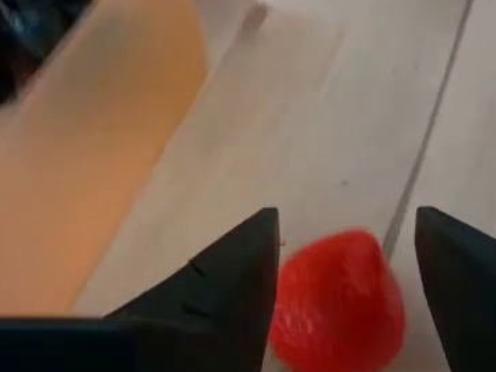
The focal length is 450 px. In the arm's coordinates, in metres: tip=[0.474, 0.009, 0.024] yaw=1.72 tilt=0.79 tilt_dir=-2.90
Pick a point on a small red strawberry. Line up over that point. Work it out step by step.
Small red strawberry: at (338, 305)
Going straight down, the gripper lands at: (351, 231)
Offset right in the picture ~ -0.004 m
Offset up in the picture ~ -0.019 m
Picture right, in the arm's axes = (cos(yaw), sin(yaw)) = (cos(1.72), sin(1.72)) = (-0.149, 0.989)
Picture up, in the arm's axes = (-sin(yaw), cos(yaw)) = (-0.989, -0.149)
Move = offset right * picture right + offset up * picture up = -0.004 * (-0.149, 0.989) + (-0.019) * (-0.989, -0.149) = (0.019, -0.001) m
Target = tip + move = (0.474, 0.009) + (0.019, -0.001) = (0.493, 0.008) m
Distance to move = sqrt(0.019**2 + (-0.001)**2) = 0.019 m
Already lined up (within 0.02 m)? 0.019 < 0.02, so yes
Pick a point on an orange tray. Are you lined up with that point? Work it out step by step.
Orange tray: at (73, 129)
Going straight down, the gripper lands at: (351, 231)
Offset right in the picture ~ -0.070 m
Offset up in the picture ~ 0.024 m
Picture right, in the arm's axes = (cos(yaw), sin(yaw)) = (cos(1.72), sin(1.72)) = (-0.149, 0.989)
Picture up, in the arm's axes = (-sin(yaw), cos(yaw)) = (-0.989, -0.149)
Move = offset right * picture right + offset up * picture up = -0.070 * (-0.149, 0.989) + 0.024 * (-0.989, -0.149) = (-0.013, -0.073) m
Target = tip + move = (0.474, 0.009) + (-0.013, -0.073) = (0.461, -0.064) m
Distance to move = sqrt((-0.013)**2 + (-0.073)**2) = 0.074 m
Lined up (within 0.02 m)? 0.074 >= 0.02, so no
